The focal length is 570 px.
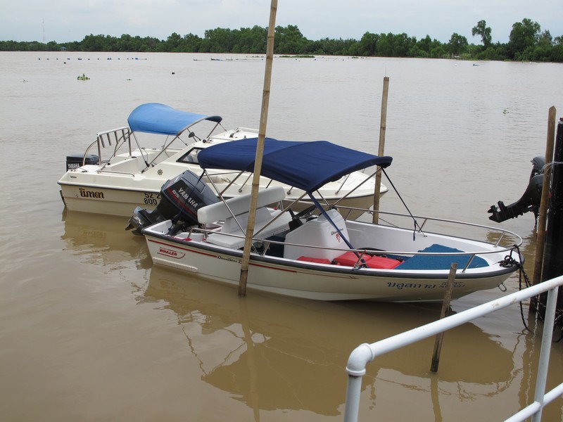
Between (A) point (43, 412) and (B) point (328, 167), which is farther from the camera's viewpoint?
(B) point (328, 167)

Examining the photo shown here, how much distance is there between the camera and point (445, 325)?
9.04 feet

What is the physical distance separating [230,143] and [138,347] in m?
3.68

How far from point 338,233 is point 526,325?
2.86m

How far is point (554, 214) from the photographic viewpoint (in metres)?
6.96

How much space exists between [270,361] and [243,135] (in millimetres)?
7760

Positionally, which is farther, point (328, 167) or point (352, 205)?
point (352, 205)

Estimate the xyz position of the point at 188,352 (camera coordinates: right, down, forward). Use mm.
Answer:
(-1189, 1799, 7254)

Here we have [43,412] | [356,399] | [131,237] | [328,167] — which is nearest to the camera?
[356,399]

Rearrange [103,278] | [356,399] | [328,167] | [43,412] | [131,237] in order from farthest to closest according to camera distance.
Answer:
[131,237] → [103,278] → [328,167] → [43,412] → [356,399]

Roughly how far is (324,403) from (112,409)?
224cm

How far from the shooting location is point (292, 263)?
823cm

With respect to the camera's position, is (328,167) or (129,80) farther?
(129,80)

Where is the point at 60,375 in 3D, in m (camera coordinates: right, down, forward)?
(-2.57, 1.92, 6.64)

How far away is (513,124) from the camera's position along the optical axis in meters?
27.4

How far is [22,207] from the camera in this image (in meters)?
13.7

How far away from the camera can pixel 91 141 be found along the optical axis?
22.9 metres

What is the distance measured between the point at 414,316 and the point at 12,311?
230 inches

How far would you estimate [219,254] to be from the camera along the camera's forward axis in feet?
29.2

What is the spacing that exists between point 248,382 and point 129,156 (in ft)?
28.4

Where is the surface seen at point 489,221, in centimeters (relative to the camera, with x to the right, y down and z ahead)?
(476, 25, 1302)

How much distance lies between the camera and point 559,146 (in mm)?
6816

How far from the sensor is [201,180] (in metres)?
10.8
